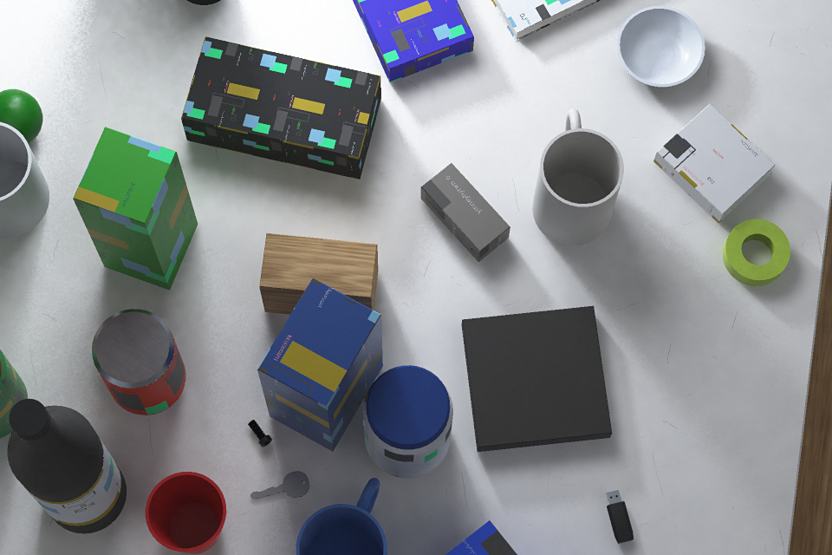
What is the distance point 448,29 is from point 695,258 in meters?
0.331

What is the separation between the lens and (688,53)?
1.972m

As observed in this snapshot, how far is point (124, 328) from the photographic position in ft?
5.825

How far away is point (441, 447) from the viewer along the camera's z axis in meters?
1.783

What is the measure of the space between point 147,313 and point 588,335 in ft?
1.364

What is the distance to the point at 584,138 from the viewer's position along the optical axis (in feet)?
6.068

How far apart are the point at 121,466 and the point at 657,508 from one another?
0.502m

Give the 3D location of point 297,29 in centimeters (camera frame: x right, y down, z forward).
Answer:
(-11.9, -25.0, 198.6)

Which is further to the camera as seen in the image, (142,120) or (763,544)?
(142,120)

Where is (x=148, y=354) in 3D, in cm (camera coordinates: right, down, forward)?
(-23.9, 6.9, 176.8)

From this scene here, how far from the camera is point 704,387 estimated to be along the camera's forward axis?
1877mm

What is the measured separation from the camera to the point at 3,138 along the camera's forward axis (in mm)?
1879

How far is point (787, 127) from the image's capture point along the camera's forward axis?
1.958 m

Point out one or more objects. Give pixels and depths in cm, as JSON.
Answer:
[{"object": "bottle", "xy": [65, 466], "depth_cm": 163.2}]

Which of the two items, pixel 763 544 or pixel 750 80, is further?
pixel 750 80

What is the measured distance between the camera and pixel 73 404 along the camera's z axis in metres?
1.867

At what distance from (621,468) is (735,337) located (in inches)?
6.71
